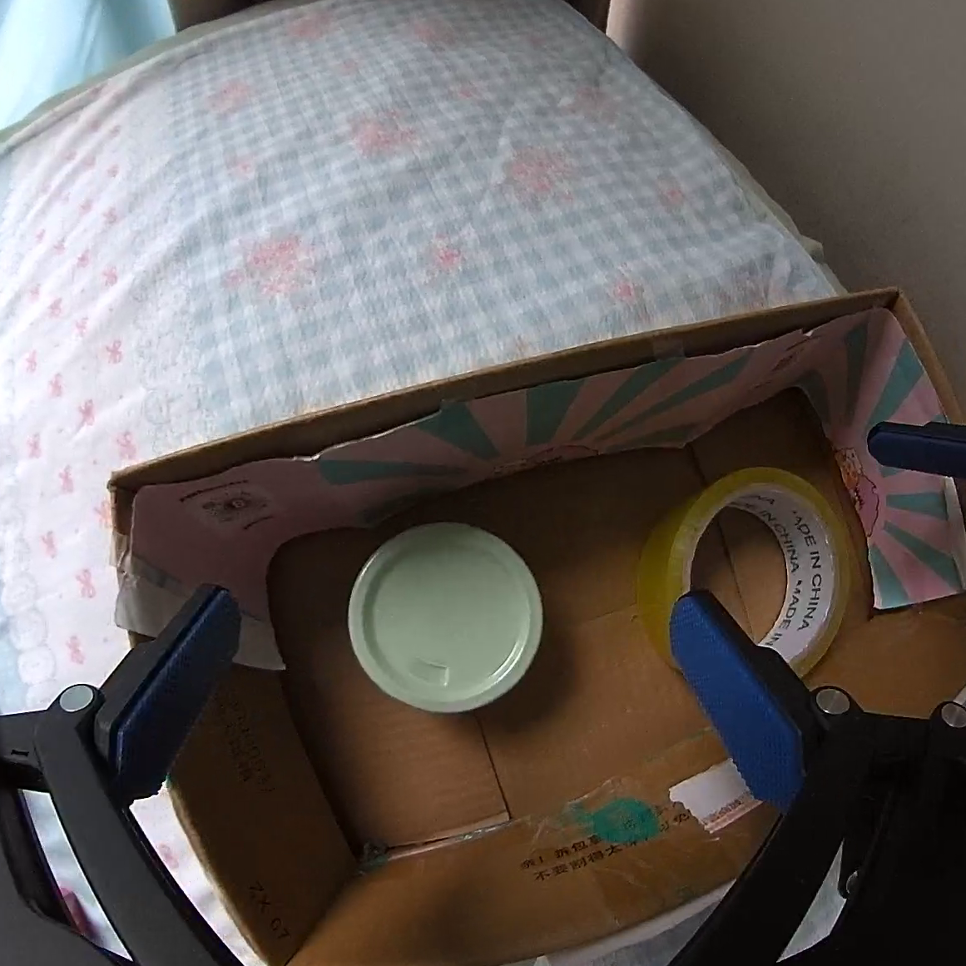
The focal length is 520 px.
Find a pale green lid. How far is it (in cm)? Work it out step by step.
Position in the image: (445, 602)
Endpoints: (349, 617), (542, 617)
Apparent size = 542 − 349 = 193 px
Physical size ≈ 6.9 cm
Distance = focal length × physical size ÷ apparent size = 520 × 6.9 ÷ 193 = 18.6 cm
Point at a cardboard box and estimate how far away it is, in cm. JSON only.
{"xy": [375, 839], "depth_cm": 17.8}
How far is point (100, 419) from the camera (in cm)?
23.8
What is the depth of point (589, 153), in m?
0.30
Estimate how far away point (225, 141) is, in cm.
30.0
